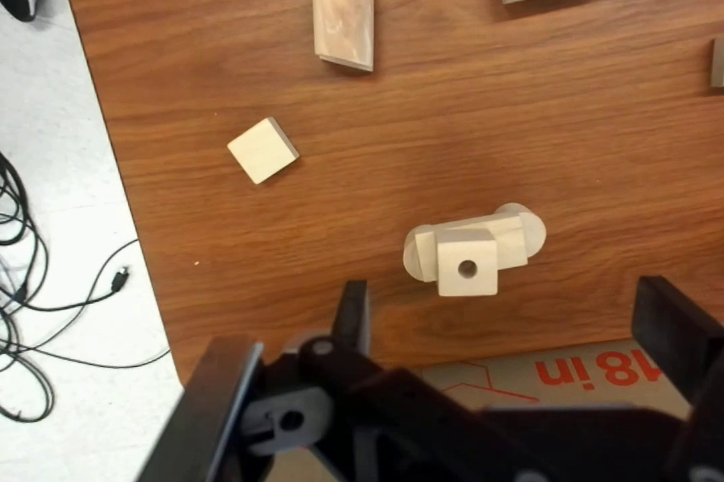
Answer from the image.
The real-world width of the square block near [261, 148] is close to 3 centimetres.
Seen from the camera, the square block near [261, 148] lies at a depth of 29 centimetres.
